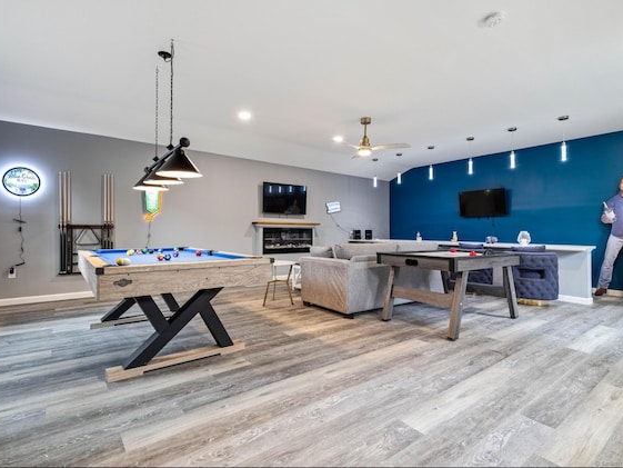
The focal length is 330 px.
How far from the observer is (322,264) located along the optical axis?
4.44 meters

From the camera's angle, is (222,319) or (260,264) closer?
(260,264)

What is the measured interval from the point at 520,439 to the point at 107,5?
394cm

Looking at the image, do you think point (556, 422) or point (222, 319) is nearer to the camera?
point (556, 422)

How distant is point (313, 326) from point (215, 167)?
4.08m

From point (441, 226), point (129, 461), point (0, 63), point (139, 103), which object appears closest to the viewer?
point (129, 461)

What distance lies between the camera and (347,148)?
698 centimetres

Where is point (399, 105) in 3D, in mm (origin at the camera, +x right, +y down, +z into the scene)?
(1194, -1758, 4547)

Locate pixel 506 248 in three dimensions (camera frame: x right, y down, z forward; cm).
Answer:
(317, 23, 545)

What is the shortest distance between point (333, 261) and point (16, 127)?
4991 millimetres

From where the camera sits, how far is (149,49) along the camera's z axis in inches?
123

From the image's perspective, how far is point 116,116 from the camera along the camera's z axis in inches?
191

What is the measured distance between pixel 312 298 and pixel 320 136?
3.03m

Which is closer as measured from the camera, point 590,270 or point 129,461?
point 129,461

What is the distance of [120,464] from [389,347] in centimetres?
227

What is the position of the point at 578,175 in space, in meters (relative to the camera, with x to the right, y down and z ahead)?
(4.84, -1.07, 6.12)

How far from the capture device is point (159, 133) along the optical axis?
5573 millimetres

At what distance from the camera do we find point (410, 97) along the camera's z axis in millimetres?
4286

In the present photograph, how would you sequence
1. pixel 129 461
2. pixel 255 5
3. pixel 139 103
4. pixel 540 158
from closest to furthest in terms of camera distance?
pixel 129 461 < pixel 255 5 < pixel 139 103 < pixel 540 158

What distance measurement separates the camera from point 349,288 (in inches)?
161

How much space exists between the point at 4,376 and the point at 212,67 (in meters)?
3.25

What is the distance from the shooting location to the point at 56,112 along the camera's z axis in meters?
4.60

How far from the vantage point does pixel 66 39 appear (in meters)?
2.94
